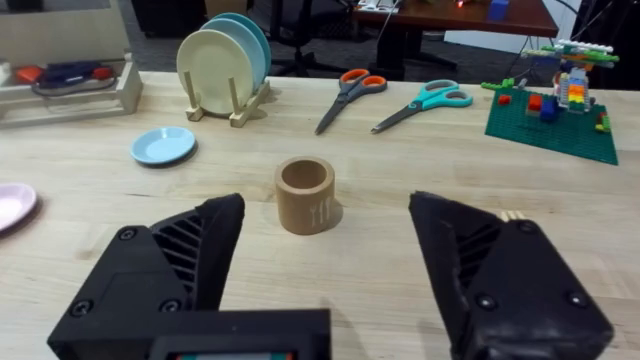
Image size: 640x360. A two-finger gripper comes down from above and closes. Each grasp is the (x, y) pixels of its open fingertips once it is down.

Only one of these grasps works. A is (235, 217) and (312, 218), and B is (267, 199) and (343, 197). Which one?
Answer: B

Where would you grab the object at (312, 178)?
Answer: [[266, 199], [344, 195]]

